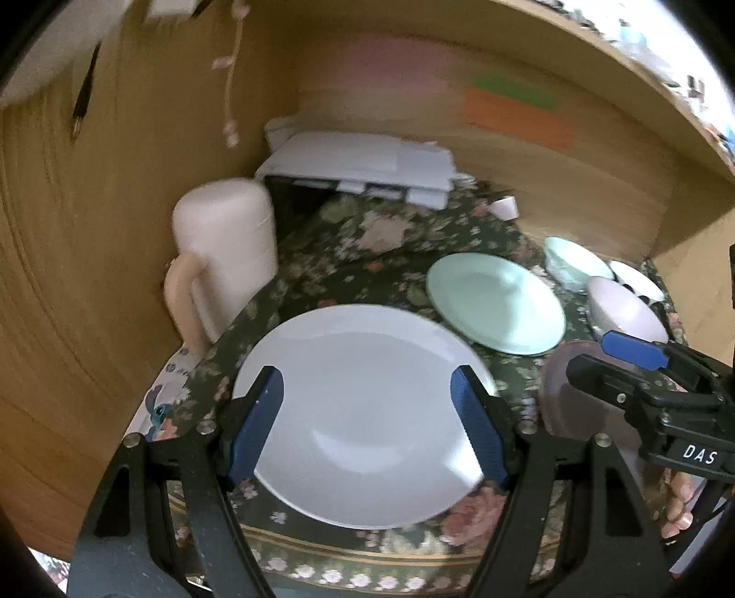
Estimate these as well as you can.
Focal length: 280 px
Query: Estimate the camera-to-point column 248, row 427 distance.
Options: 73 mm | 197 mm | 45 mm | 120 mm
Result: 73 mm
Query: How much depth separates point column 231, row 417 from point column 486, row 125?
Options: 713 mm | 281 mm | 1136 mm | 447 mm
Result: 281 mm
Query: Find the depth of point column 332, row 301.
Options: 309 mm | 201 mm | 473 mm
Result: 309 mm
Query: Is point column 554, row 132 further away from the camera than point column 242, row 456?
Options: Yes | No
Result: Yes
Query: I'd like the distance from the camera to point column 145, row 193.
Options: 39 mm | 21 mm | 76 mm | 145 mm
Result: 145 mm
